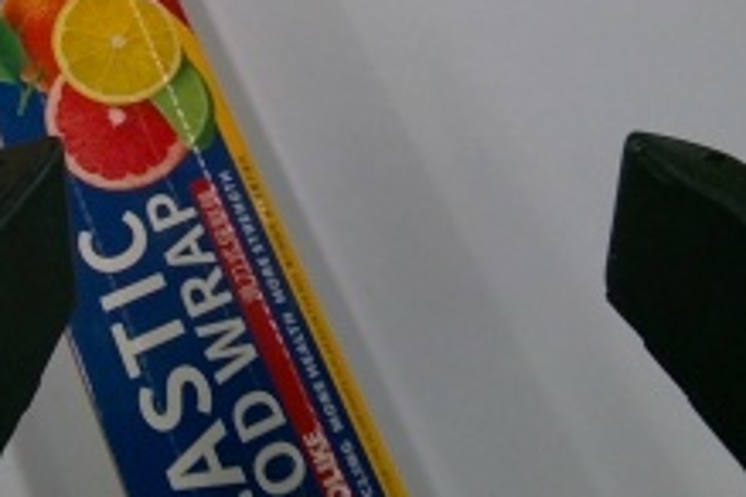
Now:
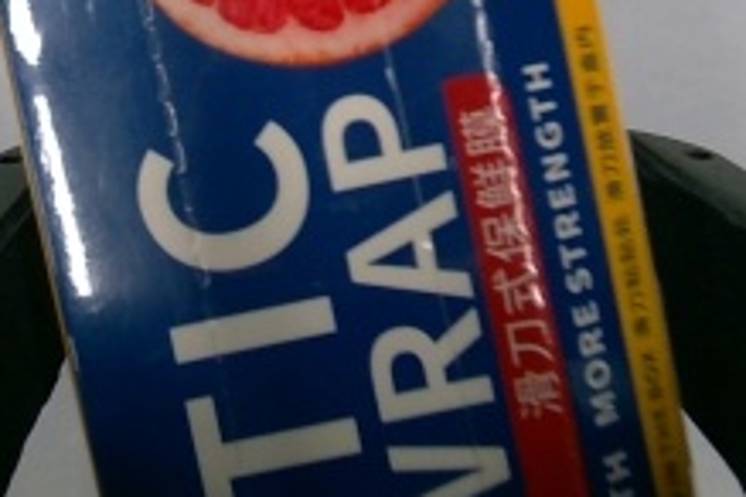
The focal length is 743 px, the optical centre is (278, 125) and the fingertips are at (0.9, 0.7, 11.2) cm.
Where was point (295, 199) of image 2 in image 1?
[141, 238]
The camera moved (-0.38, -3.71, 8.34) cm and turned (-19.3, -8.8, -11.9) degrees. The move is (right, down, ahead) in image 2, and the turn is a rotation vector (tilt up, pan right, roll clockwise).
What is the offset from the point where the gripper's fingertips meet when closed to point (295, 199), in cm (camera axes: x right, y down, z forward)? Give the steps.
In image 1: (141, 238)
Lens distortion: small
With the camera's turn undone = (141, 238) rotated by (19.3, 8.8, 11.9) degrees = (262, -32)
Shift in y = -32 - 199 = -231 px
Pixels from centre = -32 - 125 = -157 px
Depth = (focal length × move down - pixels from centre × move ahead) / shift = (743 × (-3.71) - (-157) × 8.34) / (-231) = (-2756.53 - (-1309.38)) / (-231) = -1447.15 / (-231) = 6.3 cm
Right of the camera = (x - centre x) × depth / focal length = (295 - 278) × 6.3 / 743 = 0.1 cm
Down from the camera = (y - centre y) × depth / focal length = (199 - 125) × 6.3 / 743 = 0.6 cm
Offset = (right, down, depth) - fingertips = (0.1, 0.6, 6.3) - (0.9, 0.7, 11.2) = (-0.8, -0.1, -4.9) cm
Between the fingers? maybe
